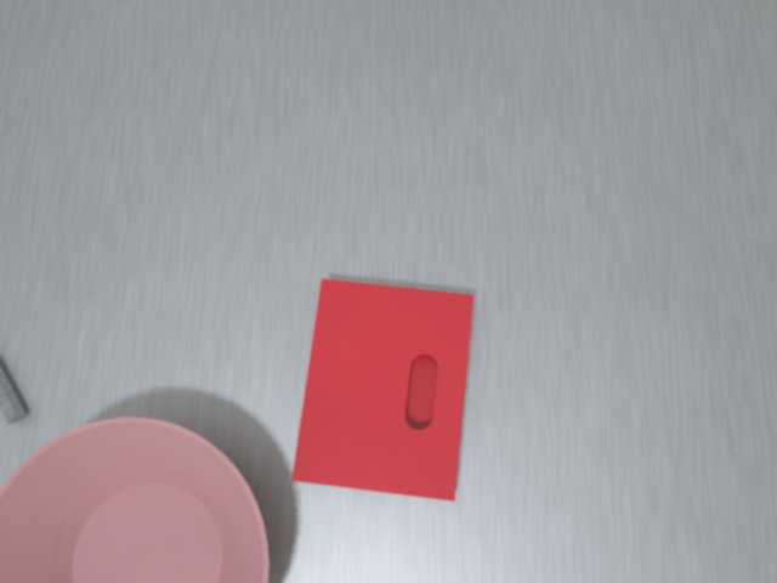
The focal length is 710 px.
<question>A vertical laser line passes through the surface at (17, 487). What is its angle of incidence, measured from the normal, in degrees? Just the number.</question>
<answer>56</answer>
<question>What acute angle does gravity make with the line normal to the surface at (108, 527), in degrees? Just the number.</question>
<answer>0</answer>
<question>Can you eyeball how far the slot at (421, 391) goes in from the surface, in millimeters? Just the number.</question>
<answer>9</answer>
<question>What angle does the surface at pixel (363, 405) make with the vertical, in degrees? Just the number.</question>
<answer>90</answer>
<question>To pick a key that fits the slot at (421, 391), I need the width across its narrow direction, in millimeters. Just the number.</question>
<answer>10</answer>
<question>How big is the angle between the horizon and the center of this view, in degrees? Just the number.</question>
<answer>76</answer>
